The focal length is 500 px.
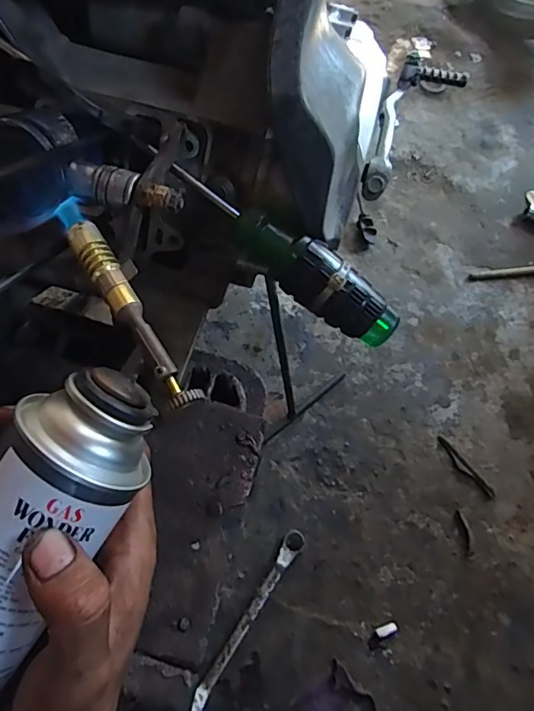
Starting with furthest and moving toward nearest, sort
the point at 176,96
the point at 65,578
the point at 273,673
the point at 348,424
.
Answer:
the point at 348,424 → the point at 273,673 → the point at 176,96 → the point at 65,578

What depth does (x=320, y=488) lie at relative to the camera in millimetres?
646

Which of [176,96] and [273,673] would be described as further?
[273,673]

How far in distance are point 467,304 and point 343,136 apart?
1.935ft

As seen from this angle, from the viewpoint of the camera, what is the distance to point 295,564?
23.54 inches

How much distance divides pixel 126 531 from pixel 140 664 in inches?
3.56

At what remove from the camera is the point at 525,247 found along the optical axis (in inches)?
33.92

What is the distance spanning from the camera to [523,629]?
1.992 ft

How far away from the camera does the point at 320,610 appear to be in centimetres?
58.1

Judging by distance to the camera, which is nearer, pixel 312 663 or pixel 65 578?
pixel 65 578

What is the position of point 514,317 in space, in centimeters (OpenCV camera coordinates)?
(37.6, -6.5, 79.3)

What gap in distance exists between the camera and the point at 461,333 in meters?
0.77

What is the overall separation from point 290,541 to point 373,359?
276mm

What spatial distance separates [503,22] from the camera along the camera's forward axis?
111.3 cm

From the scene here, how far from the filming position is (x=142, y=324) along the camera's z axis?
219 mm

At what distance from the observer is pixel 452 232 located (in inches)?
33.85

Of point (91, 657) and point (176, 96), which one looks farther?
point (176, 96)

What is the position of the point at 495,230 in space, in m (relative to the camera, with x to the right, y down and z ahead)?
(0.391, -0.223, 0.871)

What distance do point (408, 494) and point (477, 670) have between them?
0.600 feet

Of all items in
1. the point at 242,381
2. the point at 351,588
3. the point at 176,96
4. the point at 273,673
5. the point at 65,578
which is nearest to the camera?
the point at 65,578

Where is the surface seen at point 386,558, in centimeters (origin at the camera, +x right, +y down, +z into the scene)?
(13.7, 23.3, 62.2)

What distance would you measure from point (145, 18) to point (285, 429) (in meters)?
0.50

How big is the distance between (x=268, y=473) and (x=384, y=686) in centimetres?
24.0
